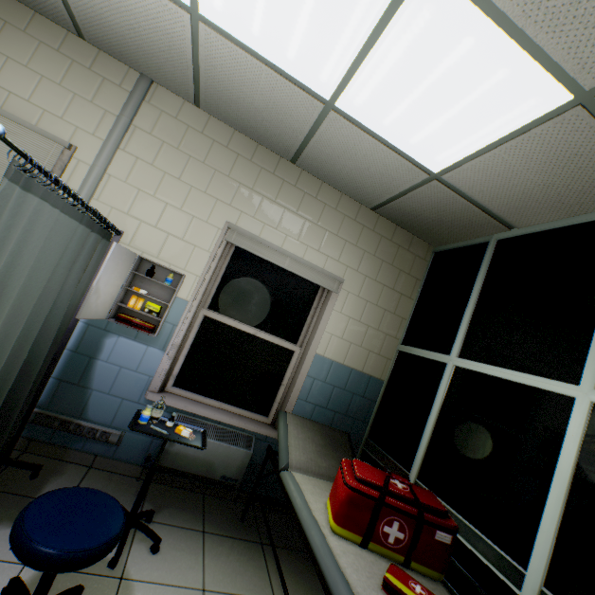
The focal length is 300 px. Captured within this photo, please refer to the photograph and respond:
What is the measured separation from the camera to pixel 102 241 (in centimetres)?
212

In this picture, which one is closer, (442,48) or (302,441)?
(442,48)

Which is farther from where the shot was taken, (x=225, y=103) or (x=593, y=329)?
(x=225, y=103)

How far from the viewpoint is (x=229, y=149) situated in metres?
2.94

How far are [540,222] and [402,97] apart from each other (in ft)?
5.17

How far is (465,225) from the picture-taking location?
2930 mm

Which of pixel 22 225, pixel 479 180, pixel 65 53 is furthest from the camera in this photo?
pixel 65 53

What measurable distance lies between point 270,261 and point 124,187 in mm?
1440

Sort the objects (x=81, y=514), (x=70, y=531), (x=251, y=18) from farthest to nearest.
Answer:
(x=251, y=18) → (x=81, y=514) → (x=70, y=531)

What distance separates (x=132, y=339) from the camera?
8.83ft

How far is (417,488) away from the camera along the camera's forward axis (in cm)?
194

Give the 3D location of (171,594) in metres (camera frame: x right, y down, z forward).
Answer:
(-0.74, 1.76, 1.80)

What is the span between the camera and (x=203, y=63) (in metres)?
2.28

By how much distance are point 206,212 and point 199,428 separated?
1896 millimetres

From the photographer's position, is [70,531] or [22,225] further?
[70,531]

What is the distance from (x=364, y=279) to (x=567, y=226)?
1.73 meters

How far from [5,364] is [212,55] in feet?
7.68

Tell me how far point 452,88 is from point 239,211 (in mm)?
1948

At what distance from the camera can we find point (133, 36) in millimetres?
2295

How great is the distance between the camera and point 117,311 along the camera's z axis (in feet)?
8.68

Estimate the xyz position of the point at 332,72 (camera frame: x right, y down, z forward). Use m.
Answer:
(0.22, -1.42, 1.91)

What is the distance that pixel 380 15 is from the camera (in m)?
1.49

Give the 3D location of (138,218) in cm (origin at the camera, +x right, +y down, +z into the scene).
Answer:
(-141, -71, 271)
